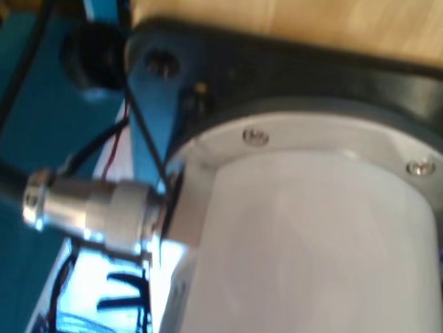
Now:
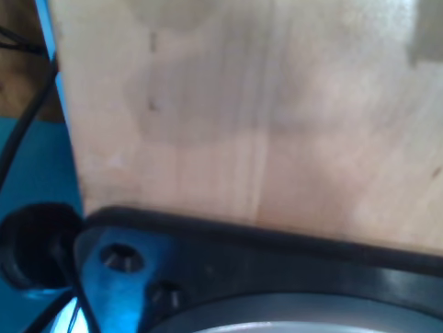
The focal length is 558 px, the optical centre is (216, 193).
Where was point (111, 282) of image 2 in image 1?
[152, 87]
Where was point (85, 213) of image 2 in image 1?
[134, 22]
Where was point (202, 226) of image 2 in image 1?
[227, 34]
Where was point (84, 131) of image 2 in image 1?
out of view
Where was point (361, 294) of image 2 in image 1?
[350, 93]
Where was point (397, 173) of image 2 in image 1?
out of view
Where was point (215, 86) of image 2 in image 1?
out of view
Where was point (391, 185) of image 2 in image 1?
out of view
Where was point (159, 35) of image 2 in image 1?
out of view
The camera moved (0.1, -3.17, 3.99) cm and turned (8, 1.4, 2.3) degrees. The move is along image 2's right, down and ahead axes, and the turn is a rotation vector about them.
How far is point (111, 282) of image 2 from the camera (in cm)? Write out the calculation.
Same point in image 1: (152, 87)
Lens distortion: small
Corrected for the turn = (152, 87) rotated by (-8, -1.4, -2.3) degrees = (137, 169)
Parallax in y = 169 − 282 = -113 px
Pixels from centre = 169 − 193 = -24 px
Depth = (focal length × move down − pixels from centre × move ahead) ÷ parallax = (558 × (-3.17) − (-24) × 3.99) ÷ (-113) = (-1768.86 − (-95.76)) ÷ (-113) = -1673.1 ÷ (-113) = 14.8 cm
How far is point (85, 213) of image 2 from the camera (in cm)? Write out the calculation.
Same point in image 1: (134, 22)
Lens distortion: small
Corrected for the turn = (134, 22) rotated by (-8, -1.4, -2.3) degrees = (118, 107)
Parallax in y = 107 − 213 = -106 px
Pixels from centre = 107 − 193 = -86 px
Depth = (focal length × move down − pixels from centre × move ahead) ÷ parallax = (558 × (-3.17) − (-86) × 3.99) ÷ (-106) = (-1768.86 − (-343.14)) ÷ (-106) = -1425.72 ÷ (-106) = 13.5 cm
